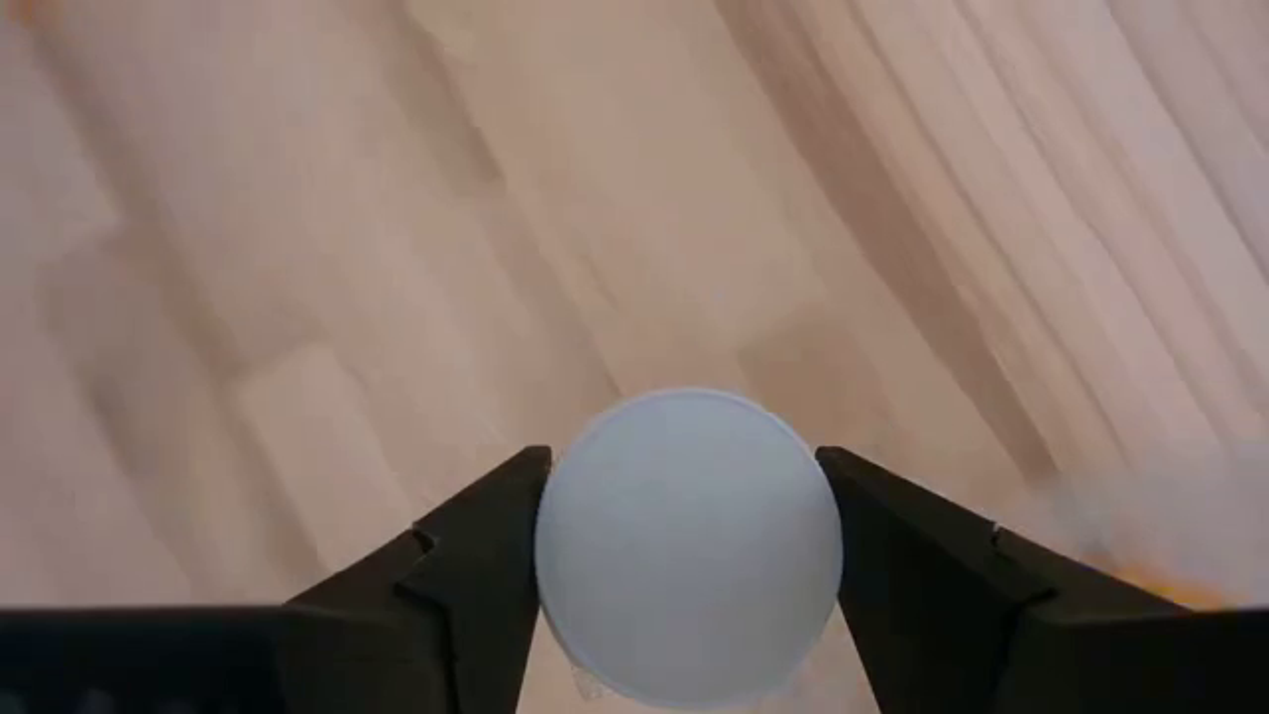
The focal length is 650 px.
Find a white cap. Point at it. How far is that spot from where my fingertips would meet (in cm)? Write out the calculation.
Where the fingertips would meet: pixel (692, 473), depth ~ 10.9 cm
White cap: pixel (683, 518), depth ~ 8.4 cm
Ahead = object depth - fingertip depth = 8.4 - 10.9 = -2.5 cm
Right of the fingertips ~ -0.4 cm
Down from the fingertips ~ 0.2 cm
Total distance = sqrt(ahead**2 + right**2 + down**2) = sqrt((-2.5)**2 + (-0.4)**2 + 0.2**2) = 2.5 cm
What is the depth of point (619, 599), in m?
0.082
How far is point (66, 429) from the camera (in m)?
0.247
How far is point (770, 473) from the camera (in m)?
0.087
